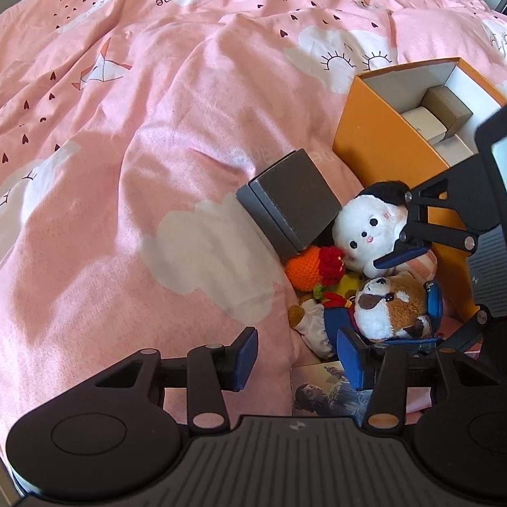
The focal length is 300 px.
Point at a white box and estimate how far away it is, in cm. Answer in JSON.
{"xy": [426, 124], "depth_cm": 34.8}
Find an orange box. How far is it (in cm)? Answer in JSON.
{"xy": [380, 132], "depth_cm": 25.8}
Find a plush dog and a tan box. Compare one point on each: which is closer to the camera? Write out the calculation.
Plush dog: pixel (392, 308), depth: about 21.3 cm
Tan box: pixel (448, 108), depth: about 32.8 cm
Comparison: 21.3 < 32.8
Closer to the camera: plush dog
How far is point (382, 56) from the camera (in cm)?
39.2
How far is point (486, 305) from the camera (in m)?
0.13
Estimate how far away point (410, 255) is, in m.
0.19
